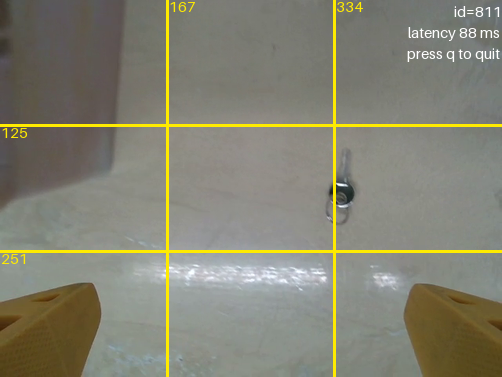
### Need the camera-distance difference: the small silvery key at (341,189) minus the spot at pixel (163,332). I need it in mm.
-43 millimetres

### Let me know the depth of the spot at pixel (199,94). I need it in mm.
171 millimetres

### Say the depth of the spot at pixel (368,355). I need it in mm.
187 millimetres

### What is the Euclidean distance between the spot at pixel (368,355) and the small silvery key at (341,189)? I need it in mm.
107 millimetres

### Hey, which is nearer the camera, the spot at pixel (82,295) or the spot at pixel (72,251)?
the spot at pixel (82,295)

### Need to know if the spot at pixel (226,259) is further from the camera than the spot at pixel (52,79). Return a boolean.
true

